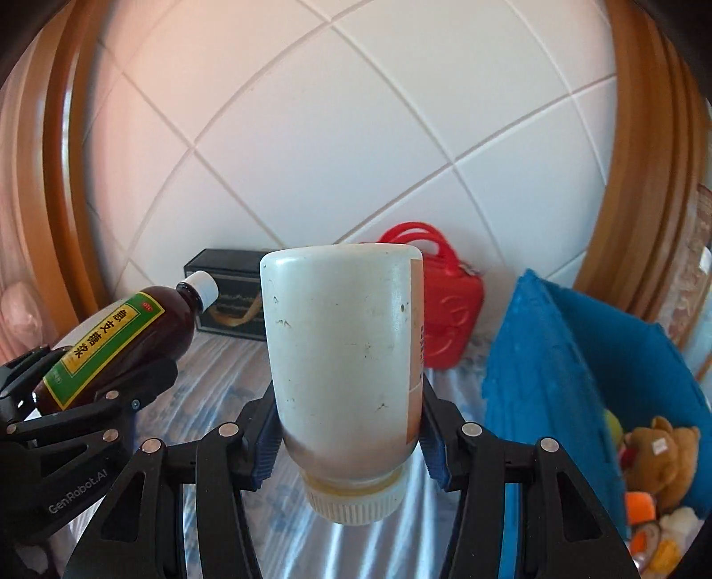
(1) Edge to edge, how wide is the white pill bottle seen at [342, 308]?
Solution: ~47 mm
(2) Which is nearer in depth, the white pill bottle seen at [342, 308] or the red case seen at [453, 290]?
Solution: the white pill bottle
